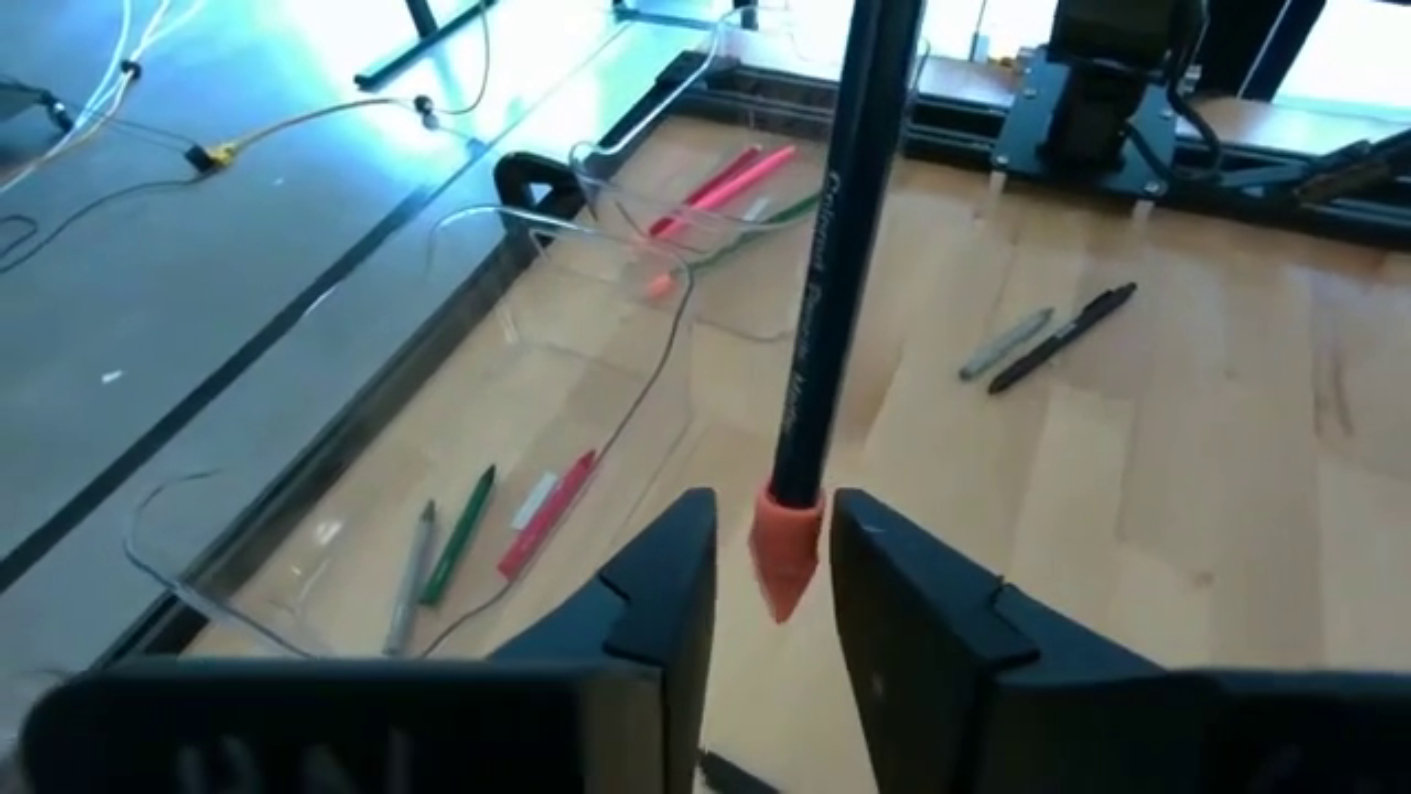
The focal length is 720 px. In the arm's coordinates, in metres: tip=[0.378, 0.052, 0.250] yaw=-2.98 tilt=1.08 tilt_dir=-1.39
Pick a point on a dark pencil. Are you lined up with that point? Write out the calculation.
Dark pencil: at (838, 245)
Spot straight below the gripper: (777, 529)
Offset right in the image ≈ 0.009 m
Offset up in the image ≈ 0.018 m
Image right, in the arm's axes = (cos(yaw), sin(yaw)) = (cos(-2.98), sin(-2.98)) = (-0.987, -0.161)
Image up, in the arm's axes = (-sin(yaw), cos(yaw)) = (0.161, -0.987)
Move = offset right × image right + offset up × image up = 0.009 × (-0.987, -0.161) + 0.018 × (0.161, -0.987) = (-0.006, -0.019) m
Target = tip + move = (0.378, 0.052) + (-0.006, -0.019) = (0.372, 0.033) m
Distance to move = √((-0.006)² + (-0.019)²) = 0.01992 m
Lined up (within 0.02 m)? 0.01992 < 0.02, so yes
